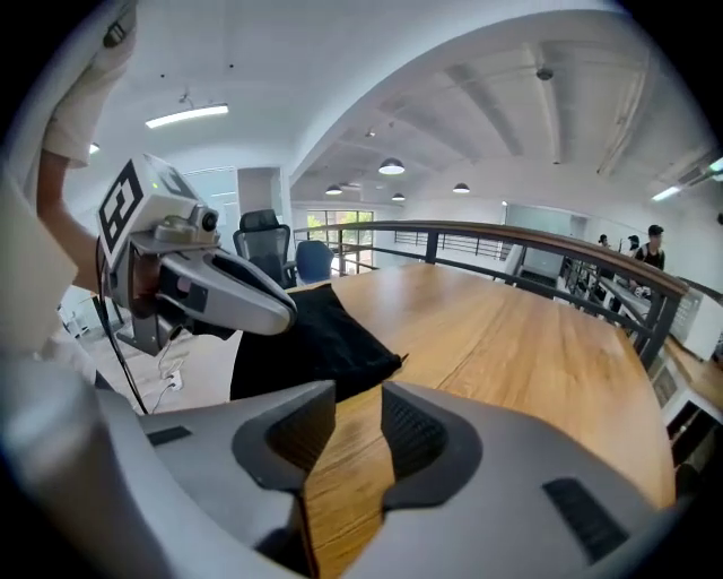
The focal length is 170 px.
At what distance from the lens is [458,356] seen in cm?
25.5

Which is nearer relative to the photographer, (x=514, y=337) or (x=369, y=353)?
(x=369, y=353)

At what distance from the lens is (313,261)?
5.526 feet

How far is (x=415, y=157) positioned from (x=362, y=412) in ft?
19.825

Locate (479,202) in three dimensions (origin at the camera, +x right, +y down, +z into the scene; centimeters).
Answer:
(385.7, -303.9, 453.5)

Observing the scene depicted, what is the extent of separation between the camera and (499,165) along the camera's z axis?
3455mm

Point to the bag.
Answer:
(312, 338)

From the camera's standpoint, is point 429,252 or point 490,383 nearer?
point 490,383

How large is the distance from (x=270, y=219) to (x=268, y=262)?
365mm

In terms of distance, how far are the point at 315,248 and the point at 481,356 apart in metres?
1.716

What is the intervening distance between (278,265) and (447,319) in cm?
136.2

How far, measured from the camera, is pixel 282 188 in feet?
9.214

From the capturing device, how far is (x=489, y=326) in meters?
0.328

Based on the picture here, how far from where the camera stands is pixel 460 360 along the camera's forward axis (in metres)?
0.247

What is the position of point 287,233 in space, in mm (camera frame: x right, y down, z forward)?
(-626, -523, 1321)

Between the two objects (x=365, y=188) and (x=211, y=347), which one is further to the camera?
(x=365, y=188)

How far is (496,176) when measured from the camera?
12.180ft

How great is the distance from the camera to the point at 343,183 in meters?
5.132
